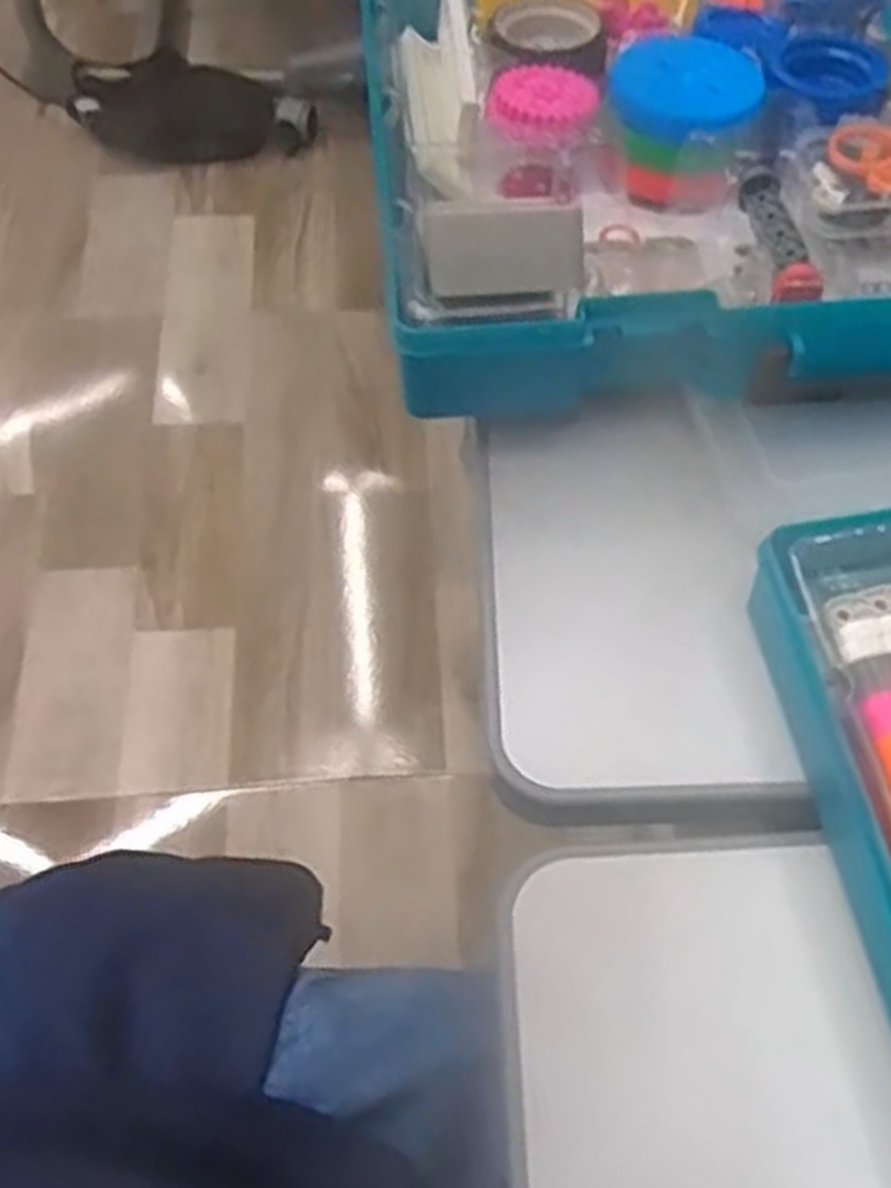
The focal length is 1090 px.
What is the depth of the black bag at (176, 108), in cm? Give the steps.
Edge pixels: (70, 76), (316, 138)
Physical span ≈ 32.6 cm
Span in pixels = √((316 − 70)² + (138 − 76)²) = 254 px
Distance from the camera = focal length × physical span ÷ span in pixels = 1090 × 32.6 ÷ 254 = 139.9 cm
